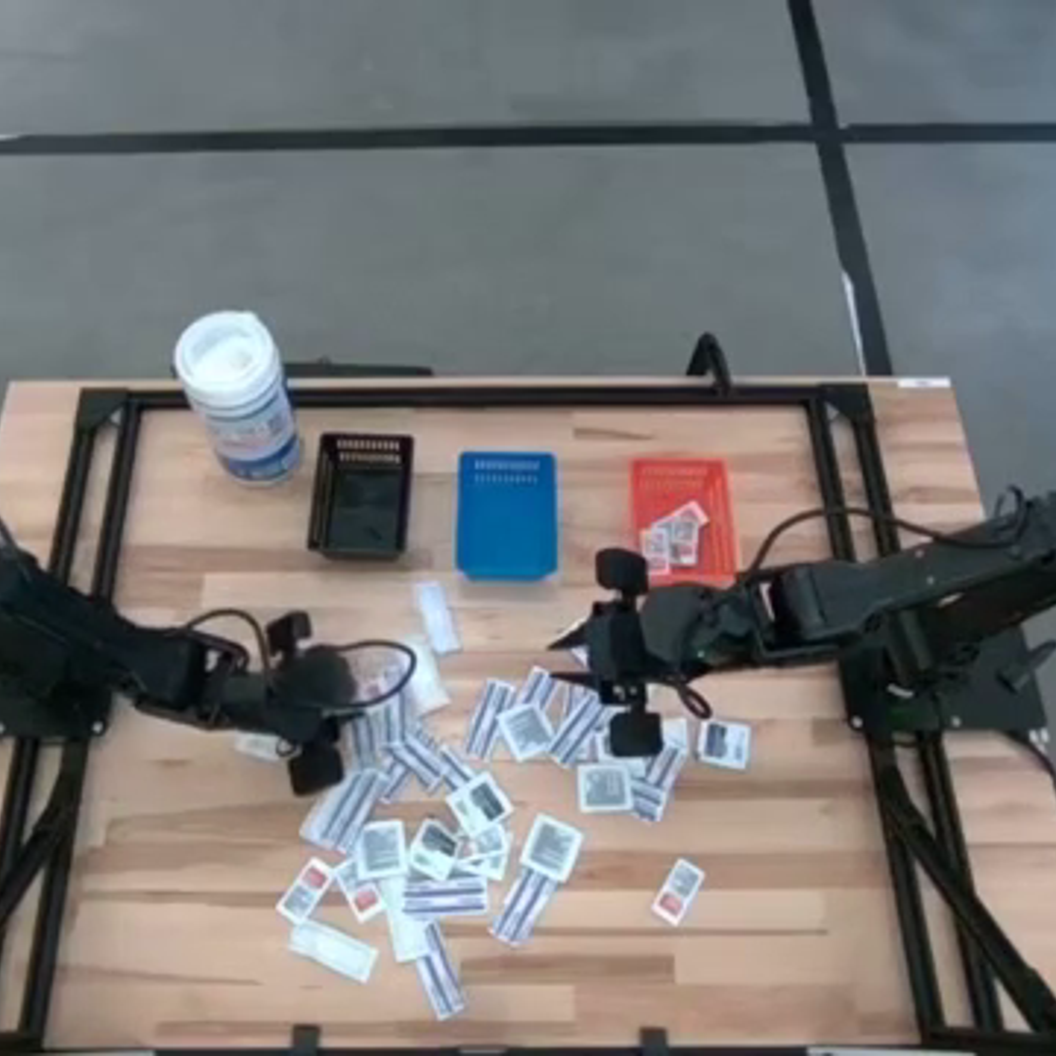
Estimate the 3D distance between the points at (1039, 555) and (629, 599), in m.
0.33
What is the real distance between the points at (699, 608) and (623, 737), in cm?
16.1
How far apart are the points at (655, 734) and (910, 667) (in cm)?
27.3
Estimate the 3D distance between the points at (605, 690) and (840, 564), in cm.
23.3
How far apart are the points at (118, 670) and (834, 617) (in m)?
0.59
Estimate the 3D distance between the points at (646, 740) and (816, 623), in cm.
18.5
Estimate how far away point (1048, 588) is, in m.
0.77
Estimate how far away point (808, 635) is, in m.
0.74
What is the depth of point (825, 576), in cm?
75.2
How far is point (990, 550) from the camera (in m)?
0.70
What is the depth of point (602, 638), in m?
0.79
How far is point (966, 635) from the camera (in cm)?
85.8
